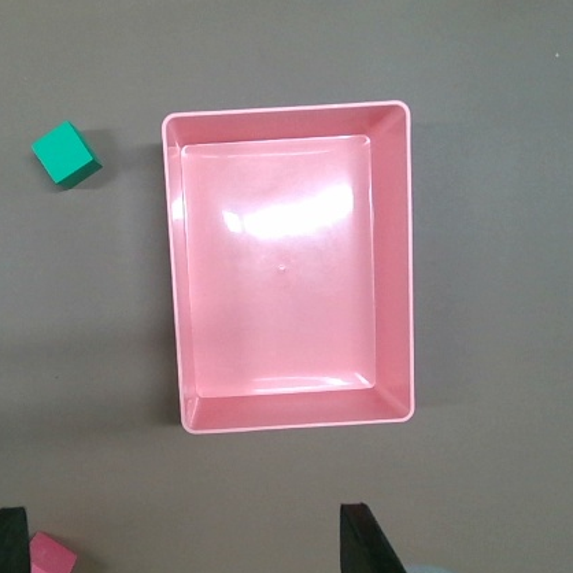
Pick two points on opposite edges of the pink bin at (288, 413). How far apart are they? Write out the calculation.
Real size ~ 32.7 cm
Opposite edges: (285, 108), (303, 427)
Apparent size = sqrt((303 - 285)**2 + (427 - 108)**2) = 320 px
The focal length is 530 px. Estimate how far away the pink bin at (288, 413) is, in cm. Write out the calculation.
Depth = focal length * real size / apparent size = 530 * 32.7 / 320 = 54.2 cm
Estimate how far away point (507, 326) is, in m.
0.634
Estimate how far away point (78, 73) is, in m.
0.600
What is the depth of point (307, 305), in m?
0.633
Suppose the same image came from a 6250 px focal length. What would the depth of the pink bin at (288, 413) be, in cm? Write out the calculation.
Depth = focal length * real size / apparent size = 6250 * 32.7 / 320 = 638.7 cm
